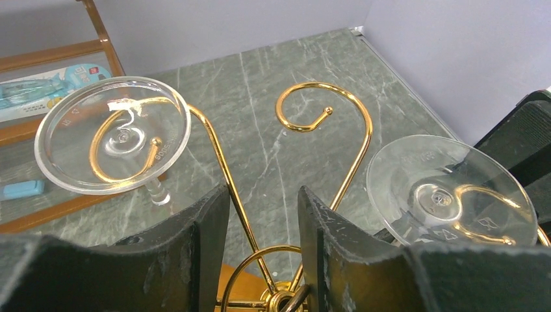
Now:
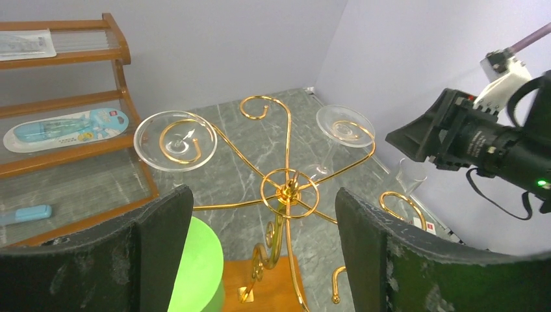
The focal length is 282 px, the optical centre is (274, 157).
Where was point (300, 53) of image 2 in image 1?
out of view
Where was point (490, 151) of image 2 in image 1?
moved
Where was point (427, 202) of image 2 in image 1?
hidden
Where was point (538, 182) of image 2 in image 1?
moved
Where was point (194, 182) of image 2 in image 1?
[207, 152]
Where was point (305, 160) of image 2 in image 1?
[346, 123]
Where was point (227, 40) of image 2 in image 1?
out of view
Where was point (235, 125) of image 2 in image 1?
[260, 79]
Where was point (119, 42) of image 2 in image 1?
out of view
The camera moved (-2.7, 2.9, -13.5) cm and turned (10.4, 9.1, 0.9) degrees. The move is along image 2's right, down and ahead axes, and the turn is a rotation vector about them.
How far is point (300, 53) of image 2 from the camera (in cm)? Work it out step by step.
In image 1: out of view, so can't triangulate
Estimated depth ≈ 86.5 cm
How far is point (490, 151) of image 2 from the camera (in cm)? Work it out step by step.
In image 1: it moved, so can't triangulate
Estimated depth ≈ 31.3 cm
